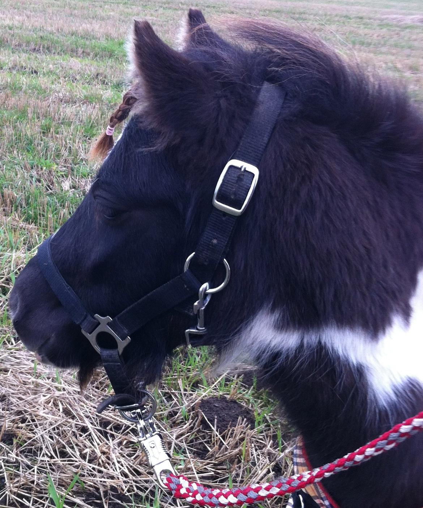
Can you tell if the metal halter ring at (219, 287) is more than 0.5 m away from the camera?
Yep.
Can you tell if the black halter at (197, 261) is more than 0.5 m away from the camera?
Yep.
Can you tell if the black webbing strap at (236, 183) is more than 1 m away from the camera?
Nope.
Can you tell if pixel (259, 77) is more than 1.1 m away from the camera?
Nope.
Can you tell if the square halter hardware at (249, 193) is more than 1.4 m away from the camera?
Nope.
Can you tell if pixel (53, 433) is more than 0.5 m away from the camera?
Yep.
